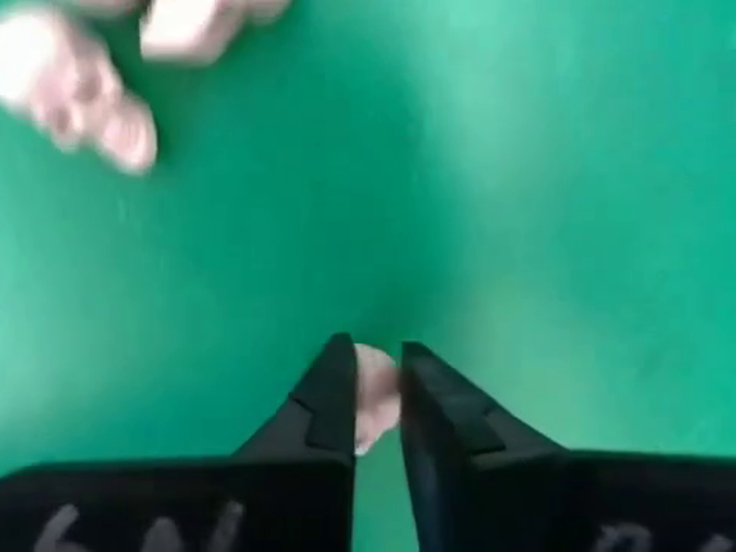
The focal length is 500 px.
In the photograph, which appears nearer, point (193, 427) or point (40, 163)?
point (40, 163)

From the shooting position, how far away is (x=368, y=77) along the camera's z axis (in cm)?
10.3

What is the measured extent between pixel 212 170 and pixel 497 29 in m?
0.065

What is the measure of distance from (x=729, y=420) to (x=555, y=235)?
0.225ft

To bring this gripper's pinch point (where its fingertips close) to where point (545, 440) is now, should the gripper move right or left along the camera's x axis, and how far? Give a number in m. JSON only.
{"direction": "right", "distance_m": 0.021}

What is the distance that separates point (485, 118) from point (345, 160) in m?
0.030

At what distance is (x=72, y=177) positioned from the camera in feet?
0.344

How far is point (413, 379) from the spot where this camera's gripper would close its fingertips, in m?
0.023

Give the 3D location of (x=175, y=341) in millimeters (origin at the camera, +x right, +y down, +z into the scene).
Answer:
(-47, 16, 119)

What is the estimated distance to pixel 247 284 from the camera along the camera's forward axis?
0.115 metres

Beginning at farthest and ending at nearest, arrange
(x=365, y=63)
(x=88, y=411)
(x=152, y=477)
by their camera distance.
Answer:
(x=88, y=411), (x=365, y=63), (x=152, y=477)

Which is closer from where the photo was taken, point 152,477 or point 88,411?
point 152,477

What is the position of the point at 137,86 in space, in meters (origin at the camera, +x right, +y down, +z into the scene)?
(-0.049, -0.040, 0.101)

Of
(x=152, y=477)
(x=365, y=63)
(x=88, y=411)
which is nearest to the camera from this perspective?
(x=152, y=477)

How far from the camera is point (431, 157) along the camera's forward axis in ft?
0.354

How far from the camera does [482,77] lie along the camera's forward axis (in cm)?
10.3

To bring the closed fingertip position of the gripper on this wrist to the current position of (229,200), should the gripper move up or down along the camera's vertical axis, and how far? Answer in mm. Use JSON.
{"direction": "up", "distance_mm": 36}

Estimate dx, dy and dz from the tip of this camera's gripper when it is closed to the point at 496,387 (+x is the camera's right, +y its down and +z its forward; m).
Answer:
(0.030, 0.009, 0.017)

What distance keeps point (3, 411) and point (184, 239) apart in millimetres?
71

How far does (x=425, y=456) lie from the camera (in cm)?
8.0

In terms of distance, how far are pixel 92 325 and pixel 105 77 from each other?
59 mm

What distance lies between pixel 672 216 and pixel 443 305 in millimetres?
53

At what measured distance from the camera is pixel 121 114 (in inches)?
3.74

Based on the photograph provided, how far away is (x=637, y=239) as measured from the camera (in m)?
0.116

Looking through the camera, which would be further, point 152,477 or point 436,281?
point 436,281

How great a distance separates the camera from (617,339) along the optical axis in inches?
4.86

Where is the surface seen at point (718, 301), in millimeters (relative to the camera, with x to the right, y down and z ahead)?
(81, 6, 121)
